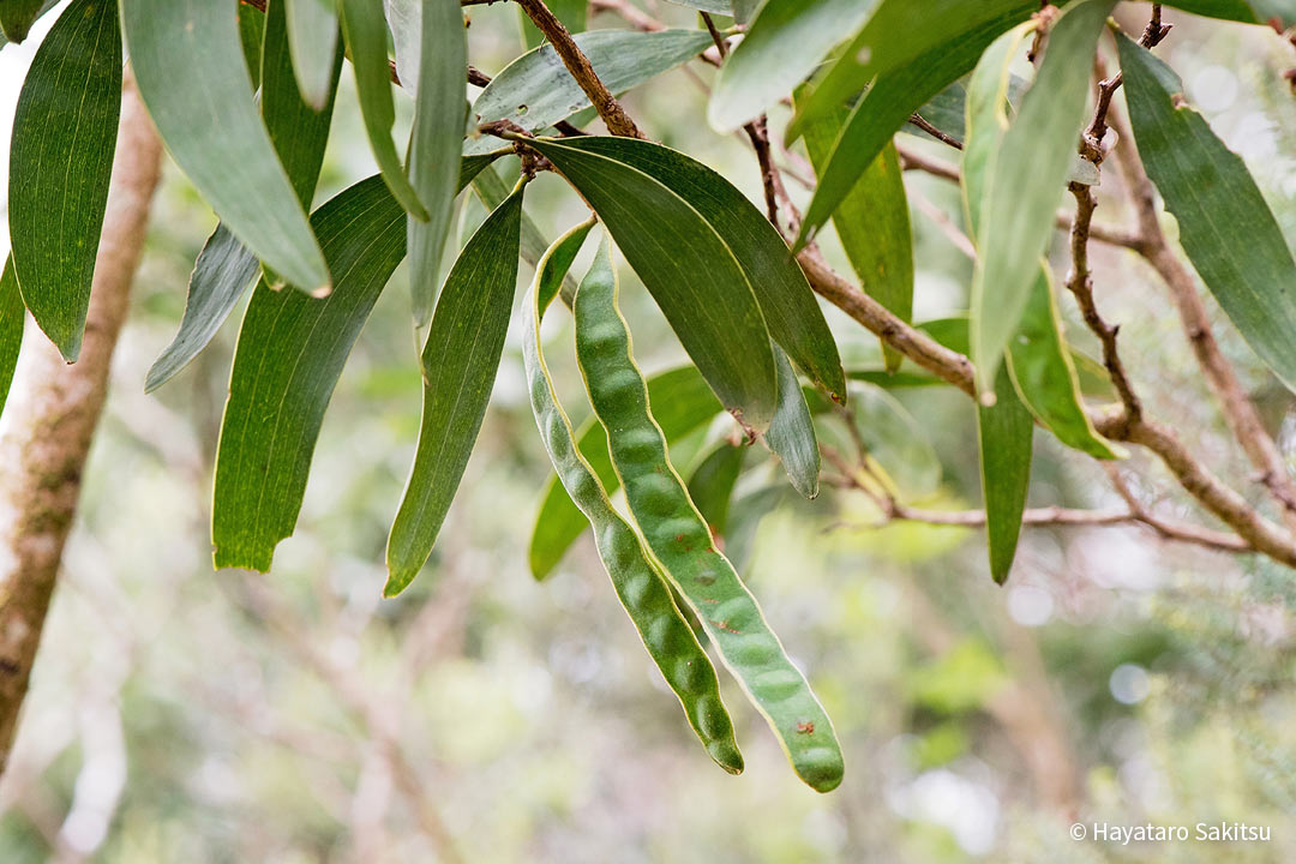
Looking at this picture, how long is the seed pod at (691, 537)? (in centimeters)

12 centimeters

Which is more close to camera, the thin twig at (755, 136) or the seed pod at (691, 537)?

the seed pod

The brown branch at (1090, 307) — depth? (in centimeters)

37 centimeters

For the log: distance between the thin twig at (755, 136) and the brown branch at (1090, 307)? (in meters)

0.10 meters

